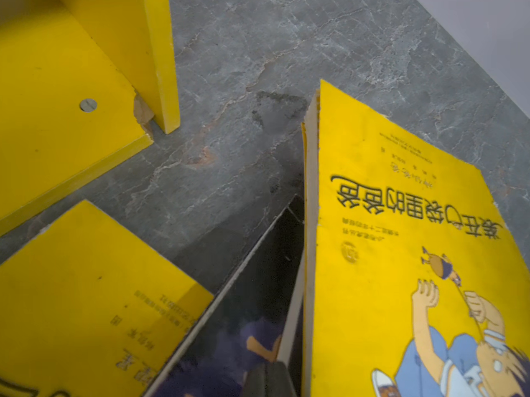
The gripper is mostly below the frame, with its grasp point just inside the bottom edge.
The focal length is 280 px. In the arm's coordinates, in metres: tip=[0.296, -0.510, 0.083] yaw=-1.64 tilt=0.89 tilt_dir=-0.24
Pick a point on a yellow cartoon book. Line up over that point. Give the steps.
Yellow cartoon book: at (438, 370)
Where the gripper would land: (231, 371)
Error right in the image ≈ 0.082 m
Error up in the image ≈ 0.002 m
Image right, in the arm's axes = (cos(yaw), sin(yaw)) = (cos(-1.64), sin(-1.64)) = (-0.069, -0.998)
Image up, in the arm's axes = (-sin(yaw), cos(yaw)) = (0.998, -0.069)
Move = error right × image right + error up × image up = 0.082 × (-0.069, -0.998) + 0.002 × (0.998, -0.069) = (-0.004, -0.082) m
New position = tip + move = (0.296, -0.510) + (-0.004, -0.082) = (0.292, -0.592) m
Length of the move = √((-0.004)² + (-0.082)²) = 0.082 m
Lined up already (within 0.02 m)? 0.082 ≥ 0.02, so no
